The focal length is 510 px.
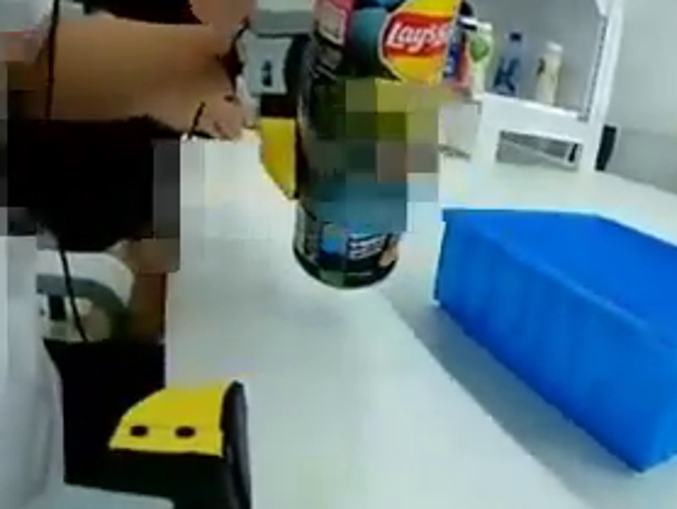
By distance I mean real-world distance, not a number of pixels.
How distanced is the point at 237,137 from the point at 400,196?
28.18 inches

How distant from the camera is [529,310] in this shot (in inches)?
10.89

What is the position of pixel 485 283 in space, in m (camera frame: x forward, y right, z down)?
(0.317, 0.092, 0.020)

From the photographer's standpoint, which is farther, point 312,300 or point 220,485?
point 312,300

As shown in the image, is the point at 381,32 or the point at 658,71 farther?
the point at 658,71

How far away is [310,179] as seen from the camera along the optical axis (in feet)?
0.85

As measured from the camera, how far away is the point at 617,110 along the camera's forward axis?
255.4 centimetres

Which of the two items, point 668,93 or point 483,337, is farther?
point 668,93

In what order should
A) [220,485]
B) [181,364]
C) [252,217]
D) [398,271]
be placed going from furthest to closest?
[252,217] → [398,271] → [181,364] → [220,485]

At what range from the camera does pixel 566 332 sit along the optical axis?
0.814 ft

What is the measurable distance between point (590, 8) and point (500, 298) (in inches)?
46.76

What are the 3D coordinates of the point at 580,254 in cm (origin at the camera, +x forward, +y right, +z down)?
(41.6, 21.0, 0.5)

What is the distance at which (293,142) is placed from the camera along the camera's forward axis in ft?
0.88

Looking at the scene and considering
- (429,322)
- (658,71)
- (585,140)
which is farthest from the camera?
(658,71)

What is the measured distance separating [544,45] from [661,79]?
1.62 meters

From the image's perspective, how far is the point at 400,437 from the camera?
23.6cm

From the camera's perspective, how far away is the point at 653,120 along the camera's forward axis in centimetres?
237.0

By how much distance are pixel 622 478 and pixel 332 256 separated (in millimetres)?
191

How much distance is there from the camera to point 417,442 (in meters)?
0.23

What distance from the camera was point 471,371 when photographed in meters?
0.30

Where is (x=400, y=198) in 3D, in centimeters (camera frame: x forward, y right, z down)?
(25.9, 3.2, -2.9)

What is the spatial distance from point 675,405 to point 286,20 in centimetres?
31.2

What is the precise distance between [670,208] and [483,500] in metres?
1.00
